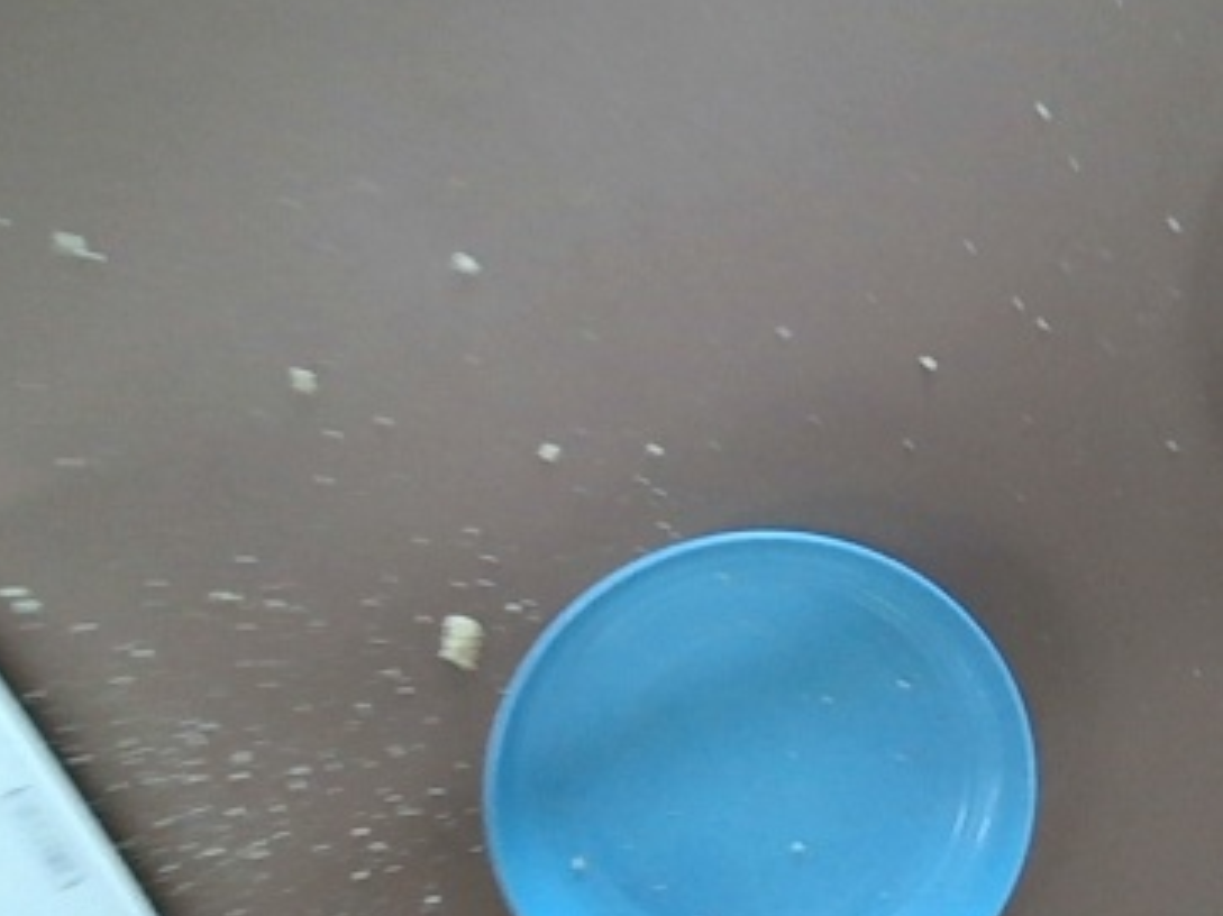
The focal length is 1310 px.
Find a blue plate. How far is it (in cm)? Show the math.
Position in the image: (763, 789)
Opposite edges: (486, 789), (1032, 789)
Size in pixels = 1032 - 486 = 546 px
True size: about 19.8 cm
Depth = focal length * true size / size in pixels = 1310 * 19.8 / 546 = 47.5 cm
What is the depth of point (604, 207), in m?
0.443
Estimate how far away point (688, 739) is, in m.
0.481
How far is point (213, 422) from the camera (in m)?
0.450
